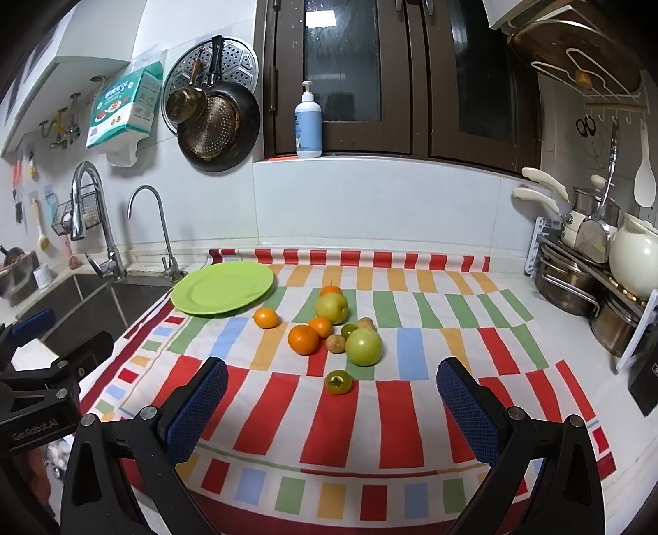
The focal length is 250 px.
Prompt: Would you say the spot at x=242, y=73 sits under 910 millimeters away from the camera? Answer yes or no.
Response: yes

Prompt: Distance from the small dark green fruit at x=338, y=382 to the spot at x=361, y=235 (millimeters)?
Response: 385 millimeters

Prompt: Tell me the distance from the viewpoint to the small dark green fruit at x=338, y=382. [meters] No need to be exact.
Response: 0.26 meters

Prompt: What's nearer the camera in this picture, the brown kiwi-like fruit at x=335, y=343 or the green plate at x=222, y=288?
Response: the brown kiwi-like fruit

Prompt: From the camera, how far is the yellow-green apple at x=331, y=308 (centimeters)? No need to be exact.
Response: 37 centimeters

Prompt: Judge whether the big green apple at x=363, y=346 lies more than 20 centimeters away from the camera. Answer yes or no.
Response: yes

